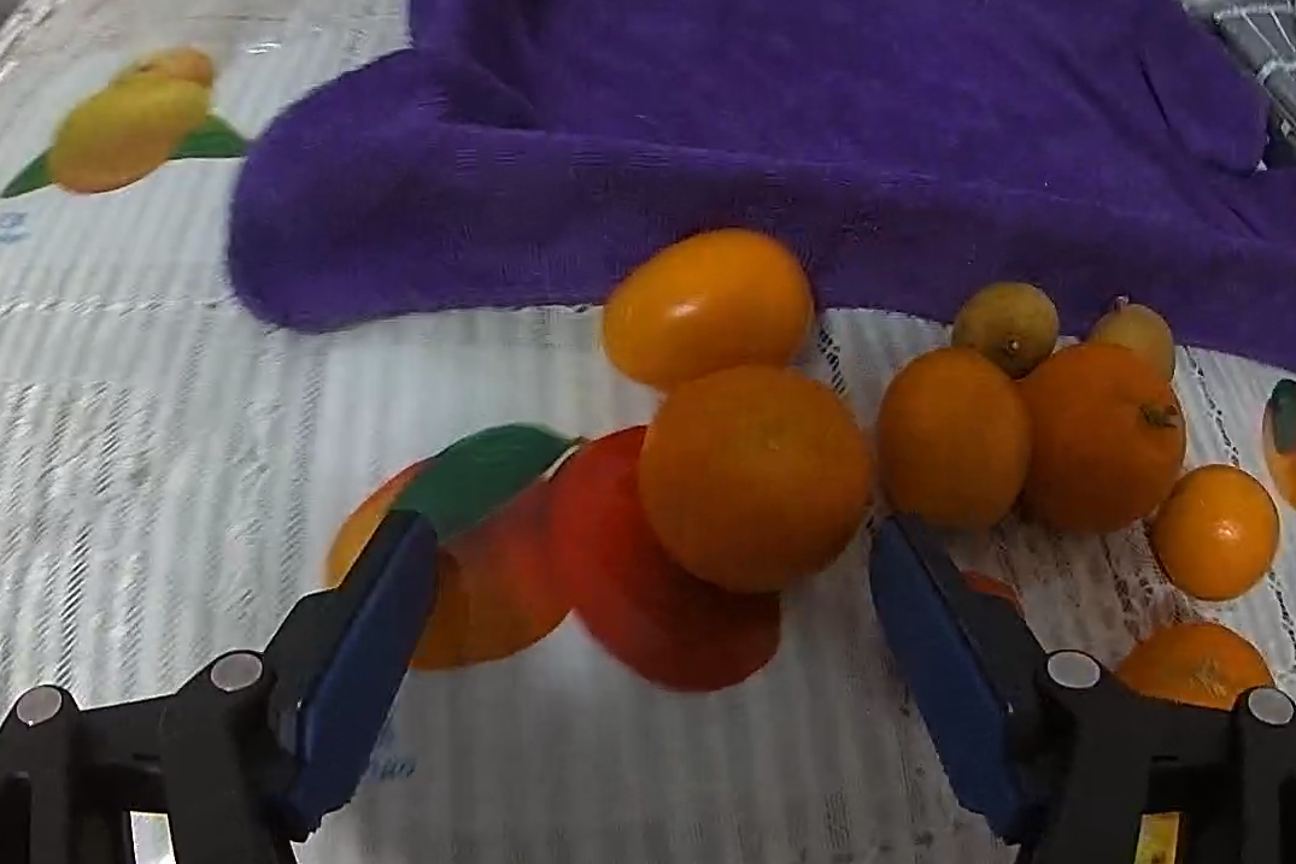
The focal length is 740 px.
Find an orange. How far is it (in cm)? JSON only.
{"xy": [752, 474], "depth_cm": 11.3}
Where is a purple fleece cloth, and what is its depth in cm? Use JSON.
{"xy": [658, 45], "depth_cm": 21.5}
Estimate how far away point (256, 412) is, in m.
0.133
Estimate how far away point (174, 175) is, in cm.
16.6
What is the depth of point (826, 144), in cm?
19.9
